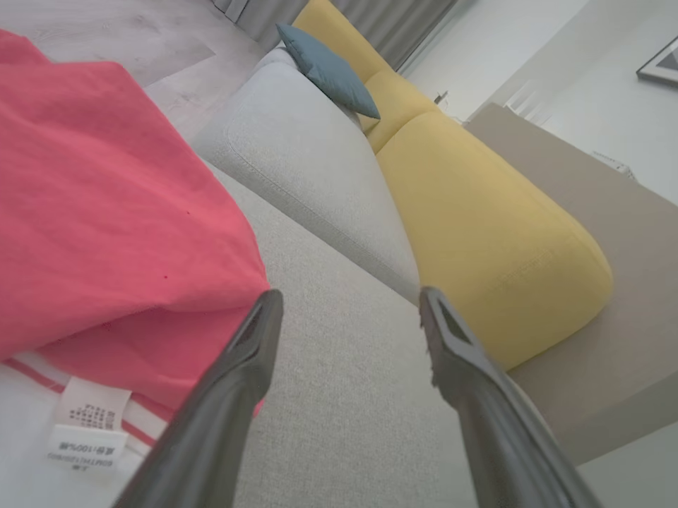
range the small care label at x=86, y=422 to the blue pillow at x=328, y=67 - 1741 millimetres
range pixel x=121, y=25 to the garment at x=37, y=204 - 1790 millimetres
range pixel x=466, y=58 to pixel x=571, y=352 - 2140 millimetres
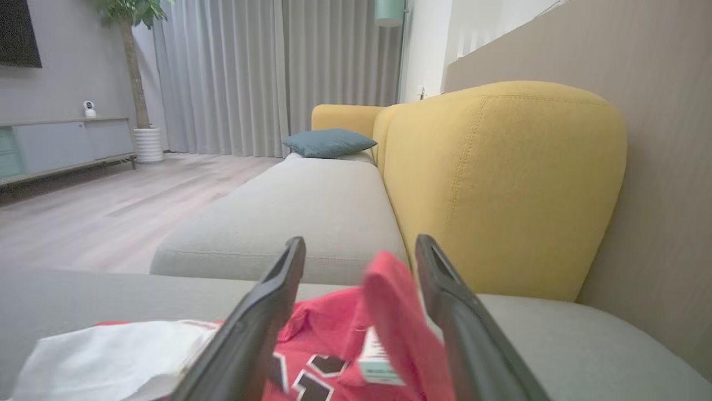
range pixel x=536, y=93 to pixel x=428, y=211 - 257 millimetres
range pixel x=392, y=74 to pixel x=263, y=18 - 1643 millimetres
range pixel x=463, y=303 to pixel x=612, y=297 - 594 millimetres
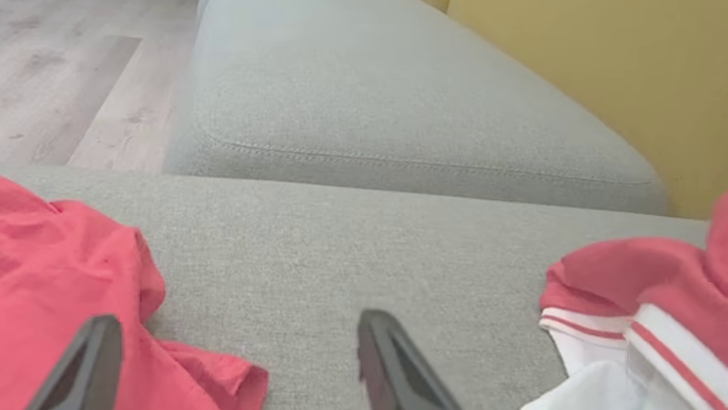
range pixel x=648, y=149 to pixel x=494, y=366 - 652 millimetres
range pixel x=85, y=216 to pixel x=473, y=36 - 1089 millimetres
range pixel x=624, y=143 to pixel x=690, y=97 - 83 millimetres
